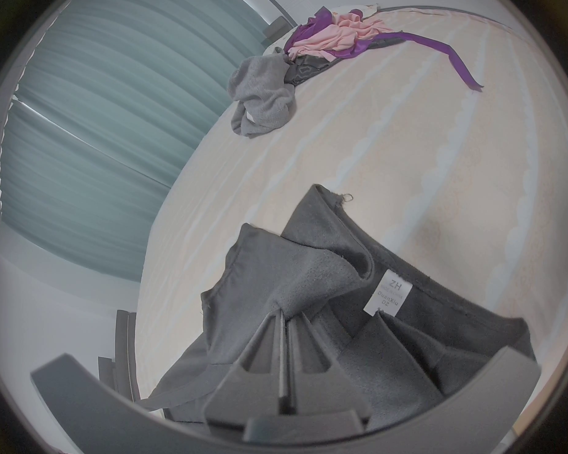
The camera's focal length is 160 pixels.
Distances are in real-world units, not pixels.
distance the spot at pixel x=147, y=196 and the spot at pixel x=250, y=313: Around 68.0 inches.
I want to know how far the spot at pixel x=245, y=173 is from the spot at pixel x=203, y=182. Around 9.3 inches.
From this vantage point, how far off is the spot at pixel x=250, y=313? Around 5.8 inches.
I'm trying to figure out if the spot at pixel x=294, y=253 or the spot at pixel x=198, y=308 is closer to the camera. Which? The spot at pixel x=294, y=253.
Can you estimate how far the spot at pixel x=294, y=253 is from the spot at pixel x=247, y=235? Around 3.0 inches.
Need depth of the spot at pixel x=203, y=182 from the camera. Around 16.8 inches.
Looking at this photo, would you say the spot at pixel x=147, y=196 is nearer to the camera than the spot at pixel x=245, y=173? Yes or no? No.
